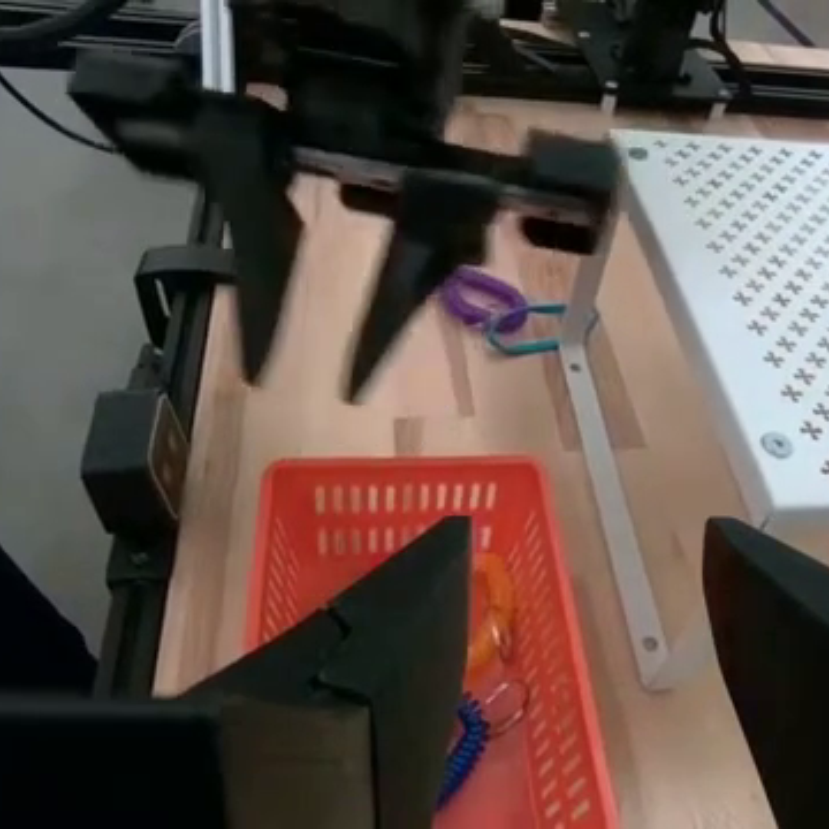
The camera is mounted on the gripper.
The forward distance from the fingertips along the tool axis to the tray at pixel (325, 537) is 18.5 centimetres.
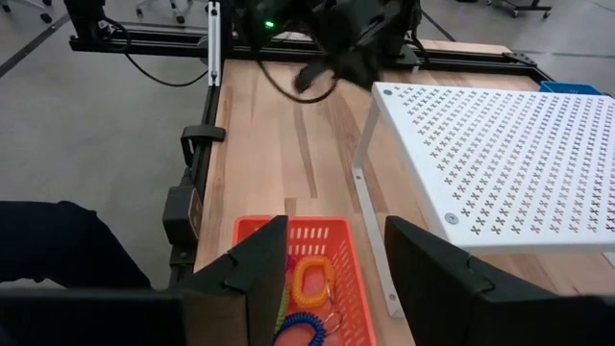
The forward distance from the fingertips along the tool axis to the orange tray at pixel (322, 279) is 16.3 centimetres.
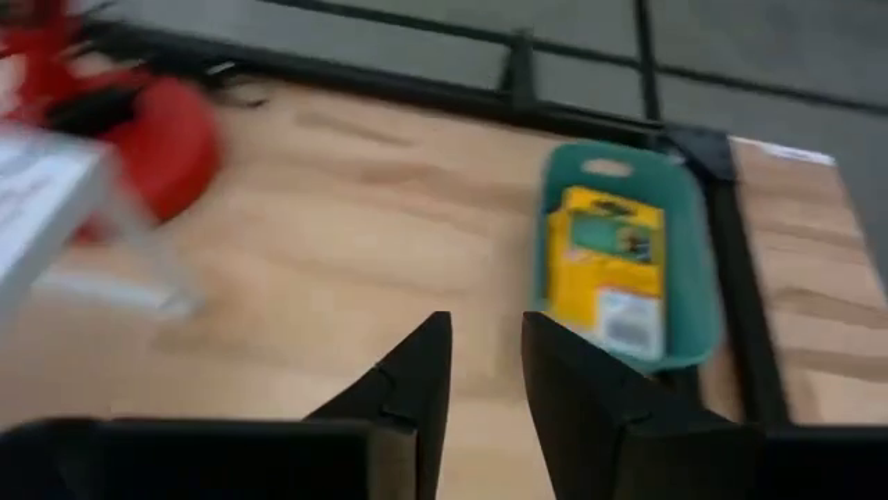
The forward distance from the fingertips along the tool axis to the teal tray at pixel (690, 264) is 17.0 centimetres.
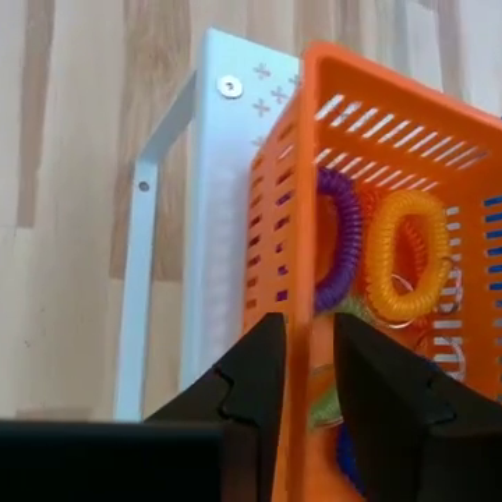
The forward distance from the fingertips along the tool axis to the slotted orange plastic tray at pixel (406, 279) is 7.0 centimetres.
